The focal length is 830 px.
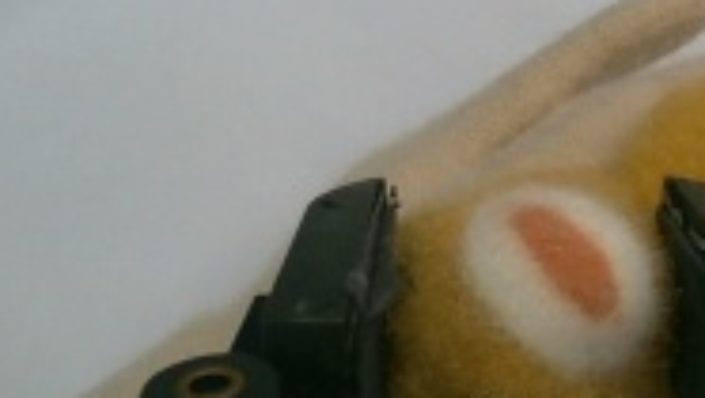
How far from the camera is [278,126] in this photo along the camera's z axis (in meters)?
0.240

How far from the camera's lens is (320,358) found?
76 mm

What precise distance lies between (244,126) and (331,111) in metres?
0.025

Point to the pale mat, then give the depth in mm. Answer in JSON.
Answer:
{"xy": [85, 126], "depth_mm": 247}

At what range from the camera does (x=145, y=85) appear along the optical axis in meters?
0.253

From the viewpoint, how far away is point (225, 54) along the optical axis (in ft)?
0.842

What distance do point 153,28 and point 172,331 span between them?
0.341ft

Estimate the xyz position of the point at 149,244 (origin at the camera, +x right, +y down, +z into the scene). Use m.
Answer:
(-0.052, 0.012, 0.224)

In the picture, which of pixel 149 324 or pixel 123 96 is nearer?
pixel 149 324

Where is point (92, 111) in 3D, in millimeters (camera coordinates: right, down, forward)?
(-74, -25, 250)

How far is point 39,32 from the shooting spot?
27.0 cm

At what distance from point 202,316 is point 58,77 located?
0.096 metres

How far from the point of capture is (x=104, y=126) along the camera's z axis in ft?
0.809

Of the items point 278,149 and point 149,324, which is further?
point 278,149

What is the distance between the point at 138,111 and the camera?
0.248 meters

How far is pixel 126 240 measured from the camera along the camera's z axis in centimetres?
22.5

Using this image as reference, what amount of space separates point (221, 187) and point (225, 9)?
0.222 ft
